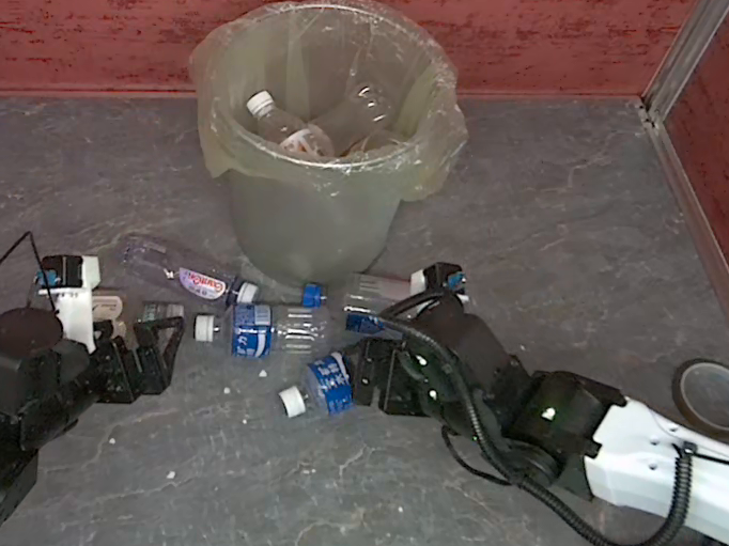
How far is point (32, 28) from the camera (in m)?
1.171
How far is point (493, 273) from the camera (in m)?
1.044
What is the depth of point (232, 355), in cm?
93.5
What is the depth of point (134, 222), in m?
1.091
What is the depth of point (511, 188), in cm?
112.7
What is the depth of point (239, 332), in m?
0.915
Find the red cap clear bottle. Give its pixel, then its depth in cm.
(363, 117), 96.5 cm
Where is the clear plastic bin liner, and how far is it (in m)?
(323, 80), 1.014 m
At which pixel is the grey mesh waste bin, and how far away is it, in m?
(322, 120), 1.030 m
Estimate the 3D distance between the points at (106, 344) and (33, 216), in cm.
43.9
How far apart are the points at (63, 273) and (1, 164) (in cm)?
50.5
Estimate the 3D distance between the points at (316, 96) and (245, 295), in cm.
28.0
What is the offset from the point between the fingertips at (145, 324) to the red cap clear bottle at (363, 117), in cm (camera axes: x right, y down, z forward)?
25.1, -23.0, 14.6
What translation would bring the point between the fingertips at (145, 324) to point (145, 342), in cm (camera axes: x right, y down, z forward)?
1.4, -0.2, -9.5
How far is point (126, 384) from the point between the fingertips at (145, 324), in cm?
10.9
